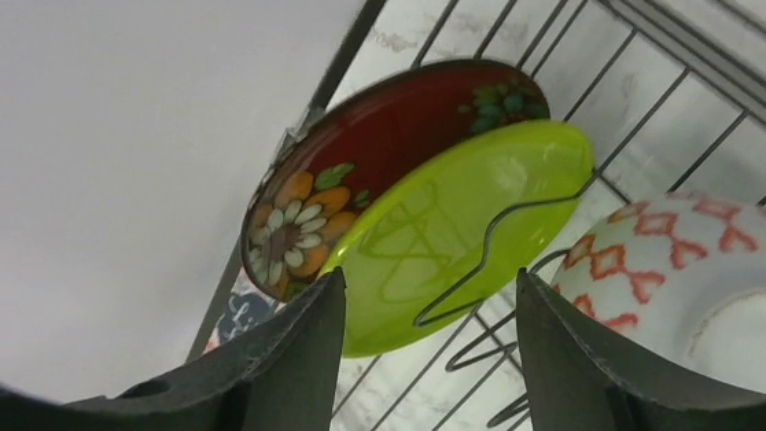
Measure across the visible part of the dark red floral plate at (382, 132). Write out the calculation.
Real size ≈ 13.3 cm
Opposite edges: (242, 253), (507, 65)
Apparent size = sqrt((507 - 242)^2 + (253 - 65)^2) = 325 px
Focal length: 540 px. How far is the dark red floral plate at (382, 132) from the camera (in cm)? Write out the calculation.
Depth = focal length * real size / apparent size = 540 * 13.3 / 325 = 22.1 cm
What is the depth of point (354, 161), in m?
0.230
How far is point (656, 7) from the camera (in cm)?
25.4
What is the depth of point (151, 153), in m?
0.370
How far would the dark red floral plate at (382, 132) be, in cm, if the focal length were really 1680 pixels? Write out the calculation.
Depth = focal length * real size / apparent size = 1680 * 13.3 / 325 = 68.8 cm
